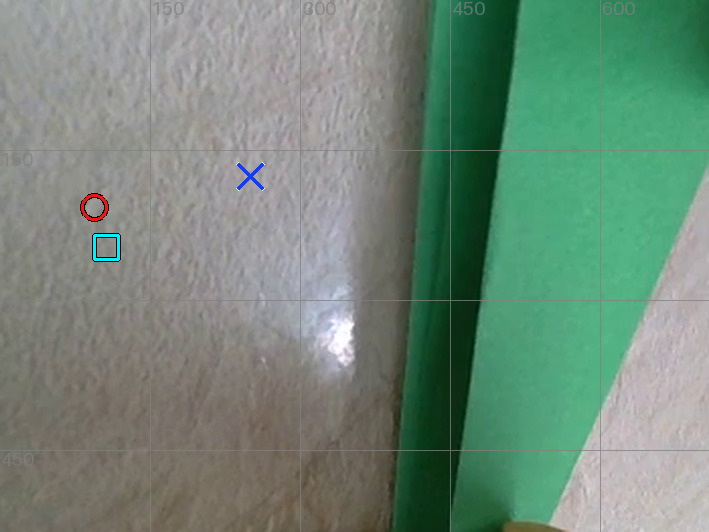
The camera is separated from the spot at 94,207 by 0.069 metres.
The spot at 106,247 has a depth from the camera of 0.070 metres.
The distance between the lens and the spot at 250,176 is 0.075 metres.
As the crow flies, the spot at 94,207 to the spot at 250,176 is 0.014 metres.
